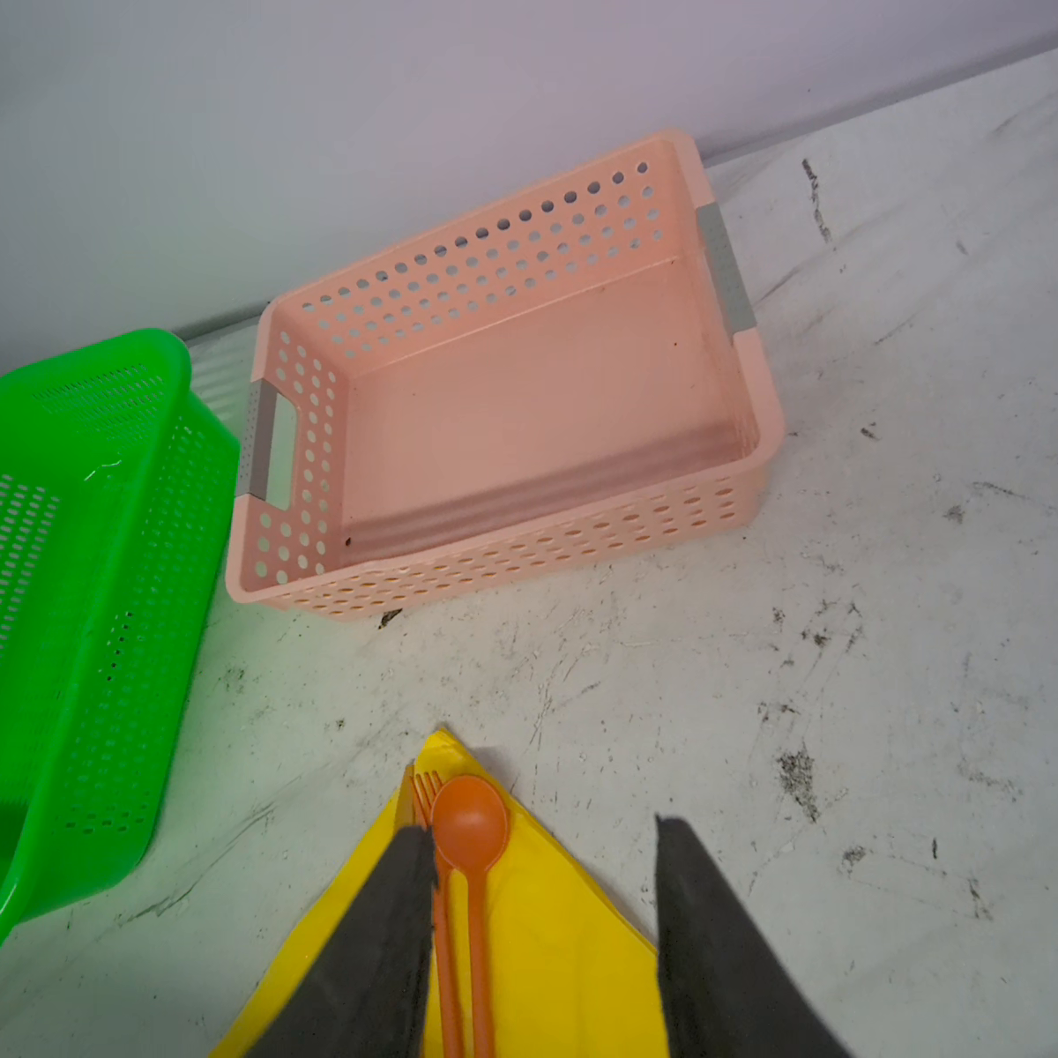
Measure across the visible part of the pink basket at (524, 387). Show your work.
Real size ≈ 29.3 cm
Edges: (243, 458), (753, 314)
Apparent size = sqrt((753 - 243)^2 + (458 - 314)^2) = 530 px
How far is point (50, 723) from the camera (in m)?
0.449
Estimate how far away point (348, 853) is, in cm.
33.1
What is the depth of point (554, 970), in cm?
27.3
